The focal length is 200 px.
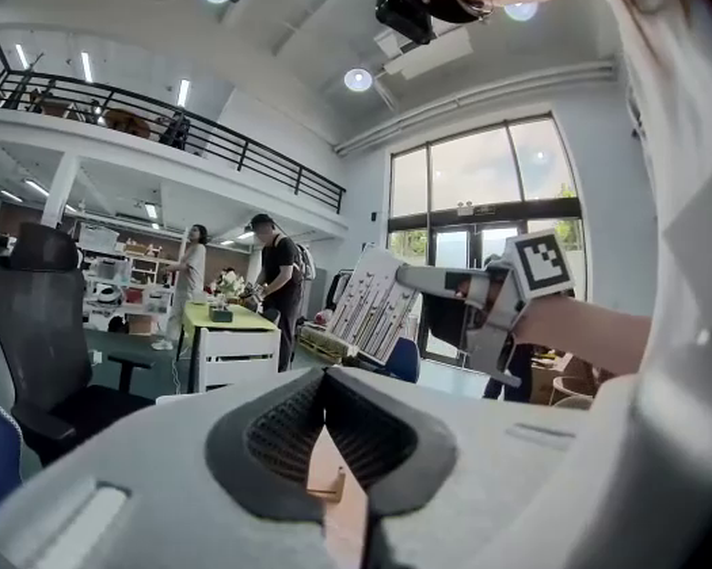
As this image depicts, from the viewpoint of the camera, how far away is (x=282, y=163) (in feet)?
12.062

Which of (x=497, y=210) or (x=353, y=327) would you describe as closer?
(x=353, y=327)

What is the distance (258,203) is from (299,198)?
863 mm

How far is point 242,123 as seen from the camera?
292.6 centimetres

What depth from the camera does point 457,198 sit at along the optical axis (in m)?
3.517

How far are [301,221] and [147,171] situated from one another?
2.832 m

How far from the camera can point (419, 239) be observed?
3.945 metres

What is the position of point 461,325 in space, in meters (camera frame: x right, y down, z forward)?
(0.136, 0.053, 0.252)

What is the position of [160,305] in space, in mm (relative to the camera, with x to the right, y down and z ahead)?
(-2724, 351, 2126)

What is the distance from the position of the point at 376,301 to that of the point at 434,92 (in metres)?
5.233

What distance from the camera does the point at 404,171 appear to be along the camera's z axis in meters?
4.251

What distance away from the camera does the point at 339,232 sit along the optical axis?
4733 mm

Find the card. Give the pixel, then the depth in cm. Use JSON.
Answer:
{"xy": [370, 309], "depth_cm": 25.9}

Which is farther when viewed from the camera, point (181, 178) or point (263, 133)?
point (263, 133)

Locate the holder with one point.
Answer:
(327,482)

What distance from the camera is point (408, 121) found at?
11.543 feet

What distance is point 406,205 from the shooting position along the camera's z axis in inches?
164.40

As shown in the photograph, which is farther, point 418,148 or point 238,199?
point 418,148

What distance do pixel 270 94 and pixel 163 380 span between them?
538.3 centimetres
